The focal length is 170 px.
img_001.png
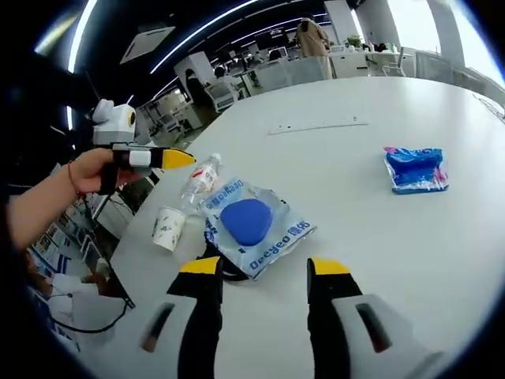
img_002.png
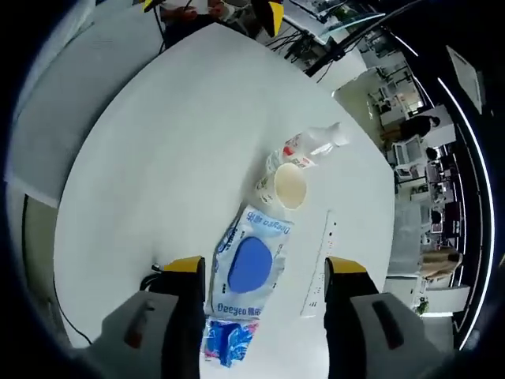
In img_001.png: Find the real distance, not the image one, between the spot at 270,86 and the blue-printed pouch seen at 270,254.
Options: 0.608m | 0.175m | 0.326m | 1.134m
1.134m
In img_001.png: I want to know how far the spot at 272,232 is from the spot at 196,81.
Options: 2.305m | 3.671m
3.671m
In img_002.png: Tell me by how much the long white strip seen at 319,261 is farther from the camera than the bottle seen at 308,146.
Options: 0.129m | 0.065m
0.129m
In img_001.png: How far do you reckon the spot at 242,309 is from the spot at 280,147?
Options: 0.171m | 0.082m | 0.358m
0.358m
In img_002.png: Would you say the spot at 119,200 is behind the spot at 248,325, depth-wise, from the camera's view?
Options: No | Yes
No
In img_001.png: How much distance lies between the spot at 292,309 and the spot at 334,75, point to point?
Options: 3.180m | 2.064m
3.180m
